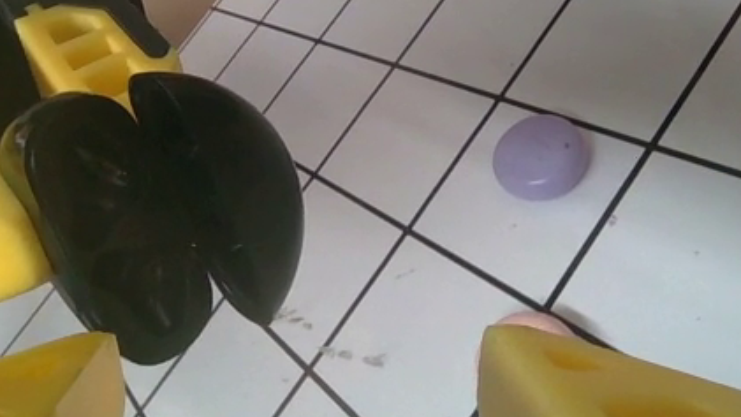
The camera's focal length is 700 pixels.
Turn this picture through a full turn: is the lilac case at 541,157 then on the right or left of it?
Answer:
Right
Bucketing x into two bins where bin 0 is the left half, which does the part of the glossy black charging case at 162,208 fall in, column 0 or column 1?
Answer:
Column 0
